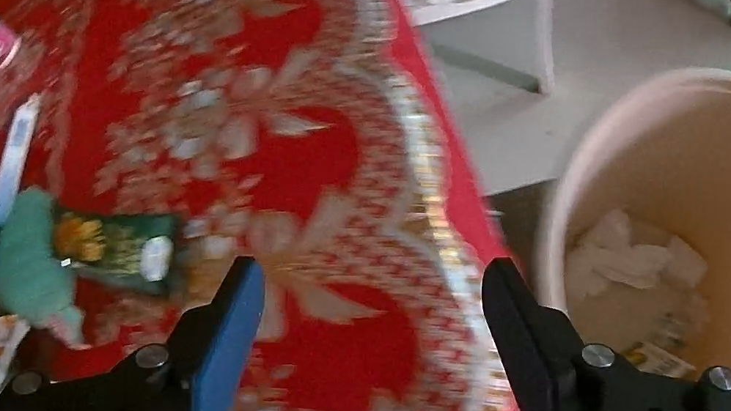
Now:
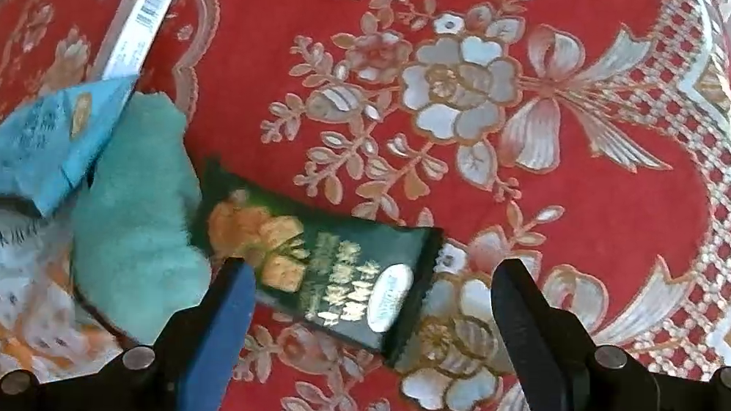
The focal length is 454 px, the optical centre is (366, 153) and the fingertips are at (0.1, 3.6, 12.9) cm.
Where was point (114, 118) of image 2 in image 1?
[10, 210]
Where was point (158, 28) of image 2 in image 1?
[29, 145]
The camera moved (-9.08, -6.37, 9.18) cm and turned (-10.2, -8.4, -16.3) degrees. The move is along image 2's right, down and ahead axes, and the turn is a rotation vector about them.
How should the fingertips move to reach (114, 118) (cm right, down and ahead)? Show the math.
Same point in image 1: (10, 210)
Lens distortion: too large to triangulate
Depth by eye ≈ 18.6 cm
Right of the camera ≈ -11.6 cm
Down from the camera ≈ -1.6 cm
Offset = (right, down, depth) − fingertips = (-11.6, -1.6, 18.6) − (0.1, 3.6, 12.9) = (-11.7, -5.2, 5.7) cm
Would the fingertips close on that exact spot? no
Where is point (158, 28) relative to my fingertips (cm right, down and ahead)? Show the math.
Same point in image 1: (29, 145)
Lens distortion: too large to triangulate
Depth by eye ≈ 25.5 cm
Right of the camera ≈ -13.0 cm
Down from the camera ≈ -7.8 cm
Offset = (right, down, depth) − fingertips = (-13.0, -7.8, 25.5) − (0.1, 3.6, 12.9) = (-13.1, -11.4, 12.6) cm
Would the fingertips close on that exact spot? no
